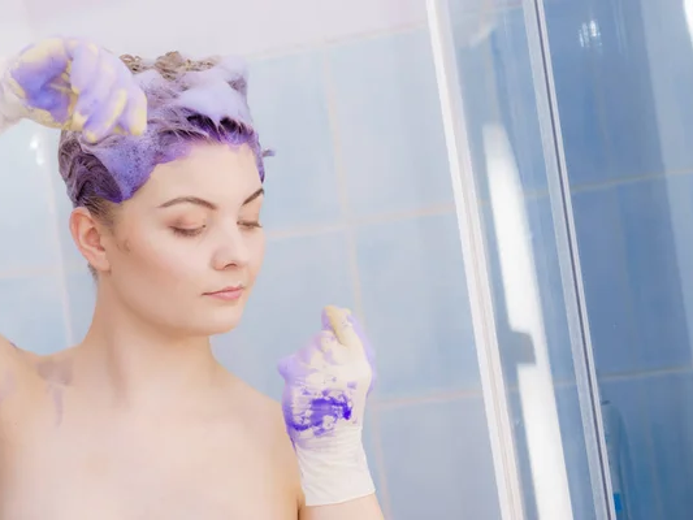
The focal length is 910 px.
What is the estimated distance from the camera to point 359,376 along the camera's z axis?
1.04 meters

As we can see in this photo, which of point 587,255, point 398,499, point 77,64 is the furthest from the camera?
point 398,499

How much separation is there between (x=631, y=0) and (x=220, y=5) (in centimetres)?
58

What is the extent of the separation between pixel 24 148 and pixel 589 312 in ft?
2.72

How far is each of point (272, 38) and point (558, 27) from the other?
1.49 feet

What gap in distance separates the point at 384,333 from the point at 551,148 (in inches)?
16.0

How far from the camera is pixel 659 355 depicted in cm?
106

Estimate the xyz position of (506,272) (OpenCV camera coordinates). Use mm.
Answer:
(195, 15, 1118)

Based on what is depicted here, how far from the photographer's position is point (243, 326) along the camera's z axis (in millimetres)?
1300

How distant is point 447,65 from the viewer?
46.6 inches

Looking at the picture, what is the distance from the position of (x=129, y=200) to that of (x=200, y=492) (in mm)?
343

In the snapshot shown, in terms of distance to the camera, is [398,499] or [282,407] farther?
[398,499]

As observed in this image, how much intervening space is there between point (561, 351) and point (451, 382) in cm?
29

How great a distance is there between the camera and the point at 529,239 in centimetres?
108

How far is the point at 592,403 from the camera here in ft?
3.24

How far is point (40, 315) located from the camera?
1311 mm

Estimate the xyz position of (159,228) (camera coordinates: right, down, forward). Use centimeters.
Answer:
(-21, -4, 103)

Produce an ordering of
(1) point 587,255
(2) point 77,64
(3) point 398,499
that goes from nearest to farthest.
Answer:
(2) point 77,64, (1) point 587,255, (3) point 398,499

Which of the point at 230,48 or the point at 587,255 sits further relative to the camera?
the point at 230,48

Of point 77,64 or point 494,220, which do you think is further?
point 494,220

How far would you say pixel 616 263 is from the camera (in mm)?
1048

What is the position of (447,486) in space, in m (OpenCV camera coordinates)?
(0.14, 0.32, 1.29)

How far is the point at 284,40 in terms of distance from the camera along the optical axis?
1.32 metres
